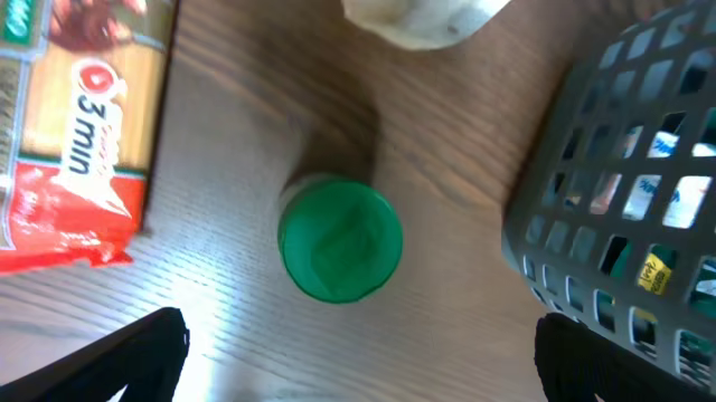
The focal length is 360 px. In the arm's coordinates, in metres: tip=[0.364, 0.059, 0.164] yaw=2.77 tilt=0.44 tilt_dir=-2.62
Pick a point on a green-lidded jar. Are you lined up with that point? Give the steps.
Green-lidded jar: pixel (339, 225)
Where the gripper would land: (306, 246)
Offset right in the picture ≈ 0.017 m
Offset up in the picture ≈ 0.011 m
Picture right, in the arm's axes = (cos(yaw), sin(yaw)) = (cos(2.77), sin(2.77)) = (-0.932, 0.363)
Picture up, in the arm's axes = (-sin(yaw), cos(yaw)) = (-0.363, -0.932)
Move = offset right * picture right + offset up * picture up = 0.017 * (-0.932, 0.363) + 0.011 * (-0.363, -0.932) = (-0.020, -0.004) m
New position = tip + move = (0.364, 0.059) + (-0.020, -0.004) = (0.344, 0.055) m
Length of the move = sqrt((-0.020)^2 + (-0.004)^2) = 0.02040 m
Lined up (within 0.02 m)? 0.02040 >= 0.02, so no
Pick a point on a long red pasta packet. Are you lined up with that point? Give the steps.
Long red pasta packet: pixel (83, 46)
Where the gripper would land: (306, 246)
Offset right in the picture ≈ -0.112 m
Offset up in the picture ≈ 0.105 m
Picture right, in the arm's axes = (cos(yaw), sin(yaw)) = (cos(2.77), sin(2.77)) = (-0.932, 0.363)
Picture up, in the arm's axes = (-sin(yaw), cos(yaw)) = (-0.363, -0.932)
Move = offset right * picture right + offset up * picture up = -0.112 * (-0.932, 0.363) + 0.105 * (-0.363, -0.932) = (0.066, -0.139) m
New position = tip + move = (0.364, 0.059) + (0.066, -0.139) = (0.430, -0.080) m
Length of the move = sqrt(0.066^2 + (-0.139)^2) = 0.154 m
Lined up (within 0.02 m)? 0.154 >= 0.02, so no
